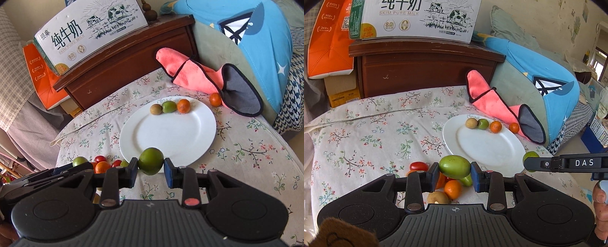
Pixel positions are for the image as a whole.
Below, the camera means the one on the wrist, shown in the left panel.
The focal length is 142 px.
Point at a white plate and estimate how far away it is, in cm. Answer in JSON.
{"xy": [171, 137], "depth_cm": 28.0}
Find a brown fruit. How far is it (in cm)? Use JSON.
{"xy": [155, 109], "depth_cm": 32.4}
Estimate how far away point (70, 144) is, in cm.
42.2
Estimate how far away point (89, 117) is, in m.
0.45
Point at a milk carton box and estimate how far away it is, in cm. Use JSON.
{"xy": [91, 32], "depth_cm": 34.3}
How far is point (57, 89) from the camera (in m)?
0.39
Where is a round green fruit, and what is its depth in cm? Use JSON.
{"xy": [150, 163], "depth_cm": 13.5}
